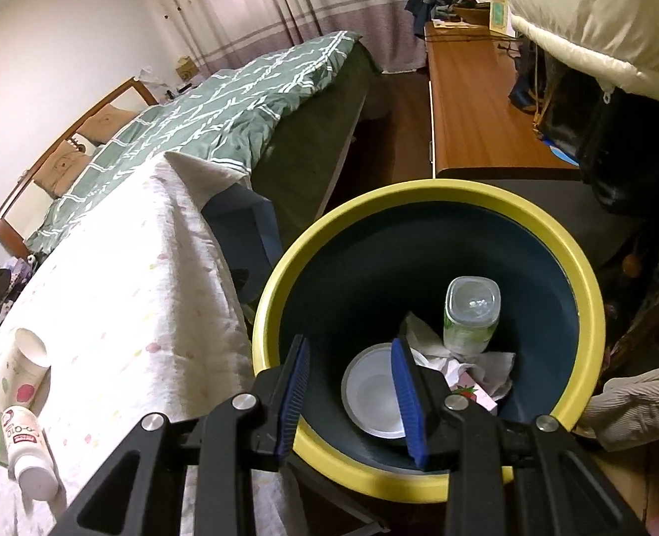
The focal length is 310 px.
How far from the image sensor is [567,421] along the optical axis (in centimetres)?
10.5

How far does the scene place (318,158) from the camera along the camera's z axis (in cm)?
104.0

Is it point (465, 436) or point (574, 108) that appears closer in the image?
point (465, 436)

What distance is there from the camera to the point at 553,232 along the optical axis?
0.172 metres

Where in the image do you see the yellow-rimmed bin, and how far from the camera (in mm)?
(586,282), 141 mm

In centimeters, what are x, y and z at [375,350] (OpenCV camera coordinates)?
(4.5, 8.1, 29.2)

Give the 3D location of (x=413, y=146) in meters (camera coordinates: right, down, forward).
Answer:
(0.453, -0.670, 1.545)

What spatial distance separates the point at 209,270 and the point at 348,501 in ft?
1.643

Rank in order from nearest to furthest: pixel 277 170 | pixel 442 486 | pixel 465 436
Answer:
pixel 465 436 < pixel 442 486 < pixel 277 170

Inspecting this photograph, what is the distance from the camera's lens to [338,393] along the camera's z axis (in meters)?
0.267

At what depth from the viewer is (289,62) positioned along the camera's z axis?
1.296 metres

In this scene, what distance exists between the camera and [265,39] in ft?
7.330

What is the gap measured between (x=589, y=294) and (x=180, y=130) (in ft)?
5.001

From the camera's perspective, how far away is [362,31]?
2007mm

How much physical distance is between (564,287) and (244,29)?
318.1 cm

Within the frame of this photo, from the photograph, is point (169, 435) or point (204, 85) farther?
point (204, 85)

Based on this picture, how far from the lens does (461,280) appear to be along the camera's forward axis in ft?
0.834

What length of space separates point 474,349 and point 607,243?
42.1cm
